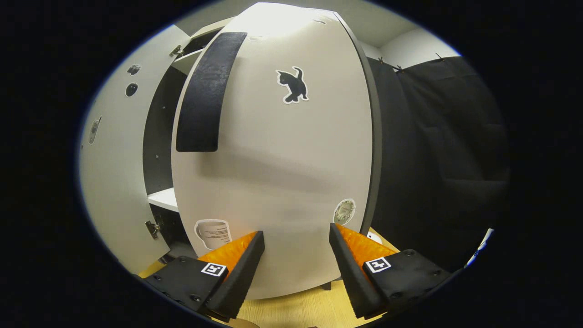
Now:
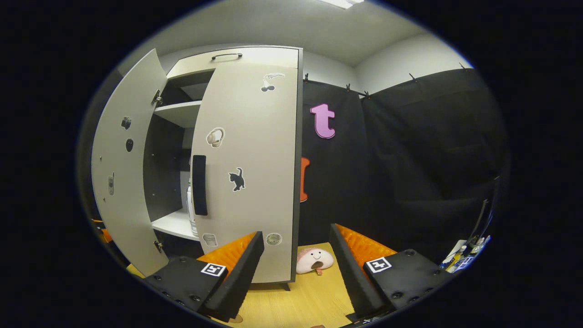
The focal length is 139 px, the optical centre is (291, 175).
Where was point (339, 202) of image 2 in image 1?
[390, 176]
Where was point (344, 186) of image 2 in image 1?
[395, 157]
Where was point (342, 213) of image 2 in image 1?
[392, 191]
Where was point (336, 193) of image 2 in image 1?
[387, 165]
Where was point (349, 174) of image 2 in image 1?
[398, 144]
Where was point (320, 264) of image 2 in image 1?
hidden
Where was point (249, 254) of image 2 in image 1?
on the gripper
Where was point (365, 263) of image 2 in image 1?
on the gripper
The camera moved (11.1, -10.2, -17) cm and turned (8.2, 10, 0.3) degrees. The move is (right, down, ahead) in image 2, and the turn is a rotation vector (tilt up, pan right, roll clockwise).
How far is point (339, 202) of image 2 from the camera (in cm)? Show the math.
Same point in image 1: (390, 176)
Lens distortion: too large to triangulate
Estimated depth ≈ 83.0 cm
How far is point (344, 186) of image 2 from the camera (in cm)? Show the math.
Same point in image 1: (395, 157)
Lens distortion: too large to triangulate
Estimated depth ≈ 83.4 cm
